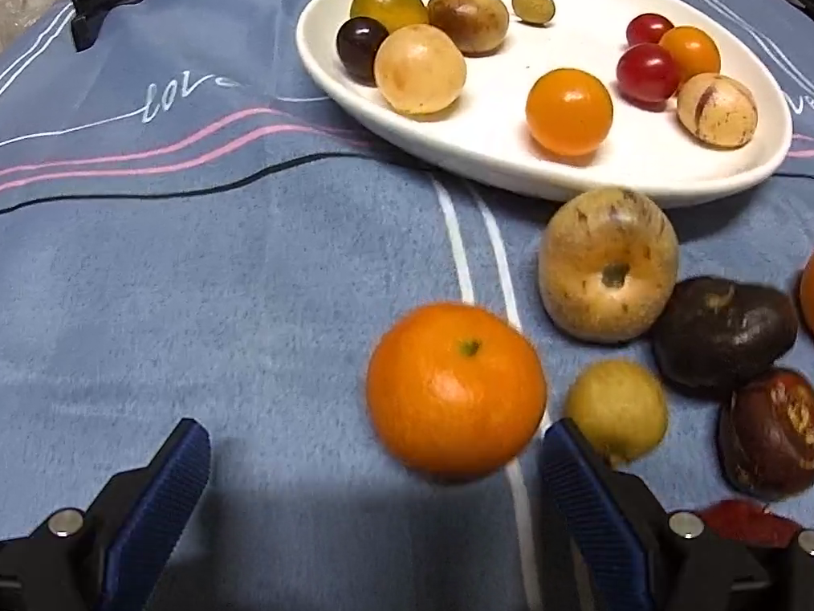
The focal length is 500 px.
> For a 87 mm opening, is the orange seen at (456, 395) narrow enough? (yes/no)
Yes
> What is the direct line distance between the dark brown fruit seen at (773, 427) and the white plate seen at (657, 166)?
123 mm
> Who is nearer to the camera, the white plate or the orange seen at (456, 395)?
The orange
